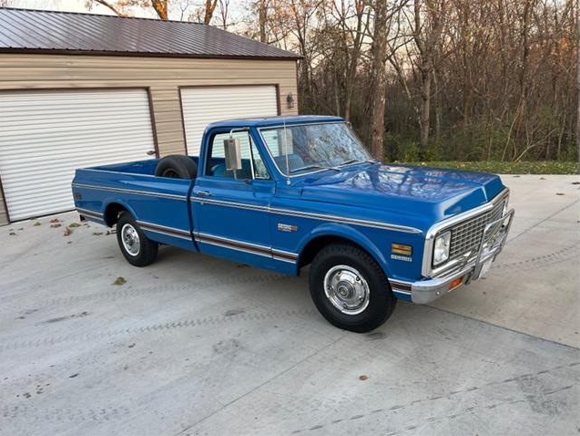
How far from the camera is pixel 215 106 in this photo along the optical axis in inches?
499

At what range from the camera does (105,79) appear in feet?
34.3

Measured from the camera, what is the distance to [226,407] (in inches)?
125

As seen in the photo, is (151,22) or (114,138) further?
(151,22)

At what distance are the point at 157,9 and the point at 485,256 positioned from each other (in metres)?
26.8

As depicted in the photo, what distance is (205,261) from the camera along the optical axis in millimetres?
6280

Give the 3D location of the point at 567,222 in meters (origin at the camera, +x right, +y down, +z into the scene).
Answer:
(4.11, 0.06, 6.84)

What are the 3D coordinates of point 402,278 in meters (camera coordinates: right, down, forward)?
(0.86, 0.46, 3.54)

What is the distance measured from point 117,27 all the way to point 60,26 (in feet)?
5.78

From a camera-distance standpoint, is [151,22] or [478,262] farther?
[151,22]

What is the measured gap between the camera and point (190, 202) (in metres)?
5.11

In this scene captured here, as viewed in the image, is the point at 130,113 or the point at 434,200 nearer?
the point at 434,200

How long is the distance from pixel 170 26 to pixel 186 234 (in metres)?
11.3

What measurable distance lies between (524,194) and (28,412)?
337 inches

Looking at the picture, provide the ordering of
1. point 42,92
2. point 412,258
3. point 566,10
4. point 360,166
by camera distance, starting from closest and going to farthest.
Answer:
point 412,258 → point 360,166 → point 42,92 → point 566,10

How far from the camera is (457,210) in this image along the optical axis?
142 inches

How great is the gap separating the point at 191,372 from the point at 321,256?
1433 mm

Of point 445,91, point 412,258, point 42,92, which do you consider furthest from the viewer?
point 445,91

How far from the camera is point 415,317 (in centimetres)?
428

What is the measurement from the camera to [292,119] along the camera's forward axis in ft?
15.8

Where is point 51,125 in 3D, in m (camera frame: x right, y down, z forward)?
(-5.07, -1.96, 9.82)

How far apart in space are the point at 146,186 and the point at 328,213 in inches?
108

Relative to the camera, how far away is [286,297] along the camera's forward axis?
4.90 meters
